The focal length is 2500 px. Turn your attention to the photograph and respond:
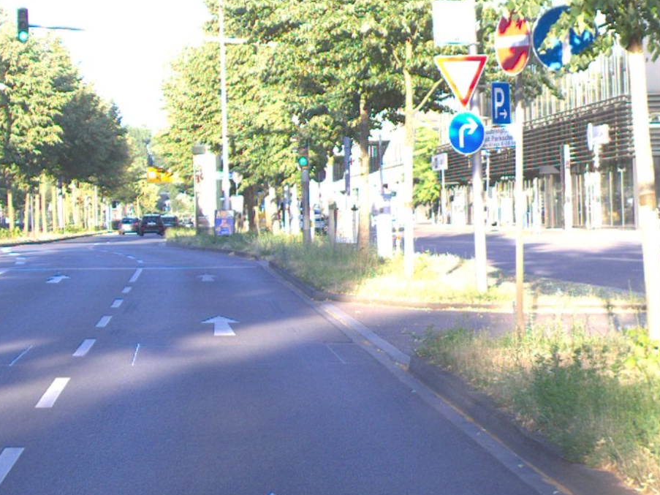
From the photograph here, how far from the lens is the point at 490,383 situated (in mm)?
18646

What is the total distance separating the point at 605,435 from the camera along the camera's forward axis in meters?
13.3

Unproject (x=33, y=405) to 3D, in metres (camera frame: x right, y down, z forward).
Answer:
(-2.21, 1.17, 18.72)

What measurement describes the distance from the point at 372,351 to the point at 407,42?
44.6ft

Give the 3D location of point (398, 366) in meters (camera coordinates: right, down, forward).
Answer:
(0.63, 1.08, 22.91)

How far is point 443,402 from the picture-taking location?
62.2 feet

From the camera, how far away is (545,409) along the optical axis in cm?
1533

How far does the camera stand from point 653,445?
504 inches

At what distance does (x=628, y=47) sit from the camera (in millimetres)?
18481

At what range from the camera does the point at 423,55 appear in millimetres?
39172

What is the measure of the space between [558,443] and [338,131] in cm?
4275

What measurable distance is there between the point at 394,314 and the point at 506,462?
57.0 ft

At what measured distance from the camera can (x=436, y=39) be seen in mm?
39137

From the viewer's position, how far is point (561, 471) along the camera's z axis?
14.0 m

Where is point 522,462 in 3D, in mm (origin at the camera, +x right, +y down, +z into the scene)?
(1139, 1257, 14767)

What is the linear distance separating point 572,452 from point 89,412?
573 cm
